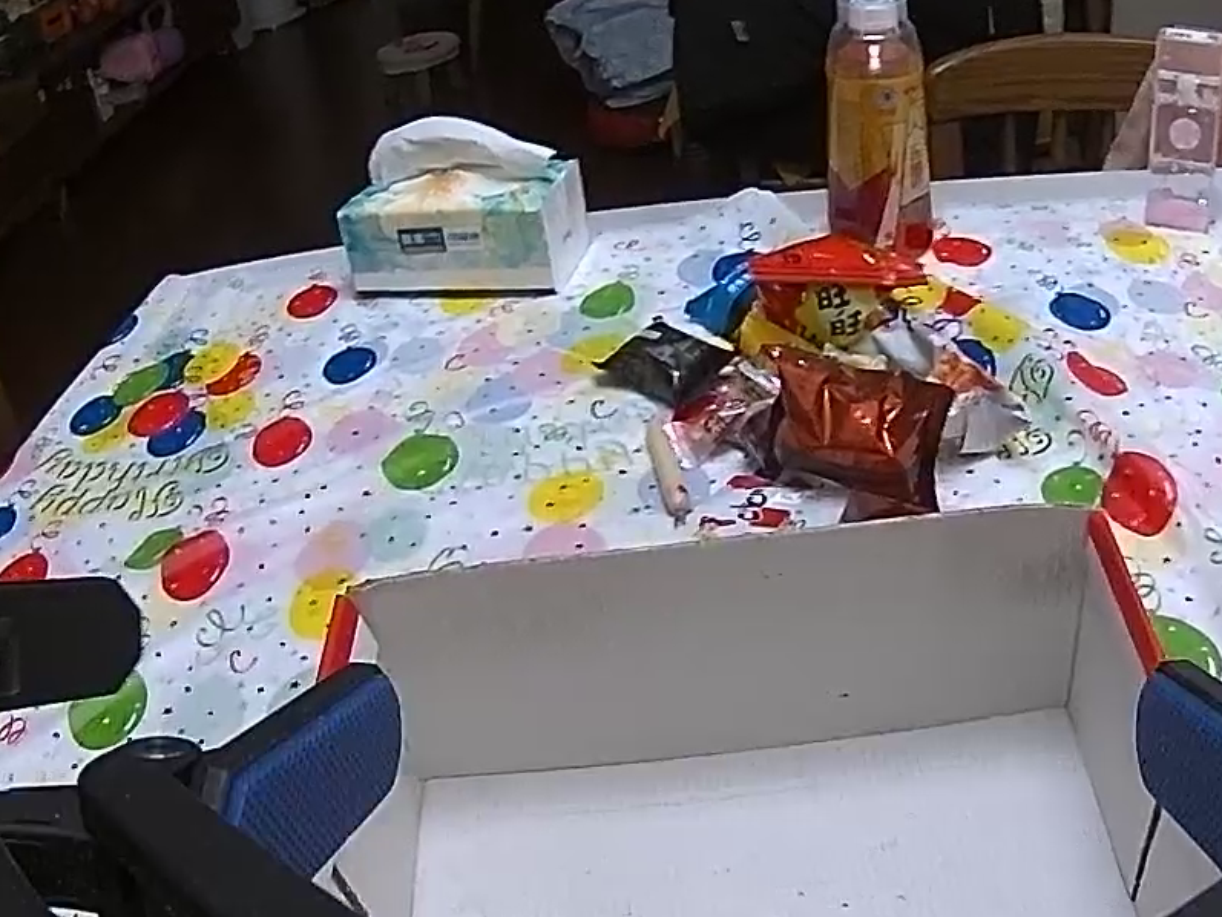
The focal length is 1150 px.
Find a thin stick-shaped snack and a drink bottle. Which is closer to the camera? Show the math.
Thin stick-shaped snack: pixel (669, 471), depth ≈ 59.5 cm
Drink bottle: pixel (879, 112), depth ≈ 71.3 cm
Depths: 59.5 < 71.3
Answer: thin stick-shaped snack
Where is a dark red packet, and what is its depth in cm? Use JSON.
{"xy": [857, 427], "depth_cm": 52.4}
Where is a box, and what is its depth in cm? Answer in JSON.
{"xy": [753, 805], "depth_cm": 42.5}
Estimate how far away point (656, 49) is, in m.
2.756
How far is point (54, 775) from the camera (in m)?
0.439
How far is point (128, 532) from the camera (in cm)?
58.6
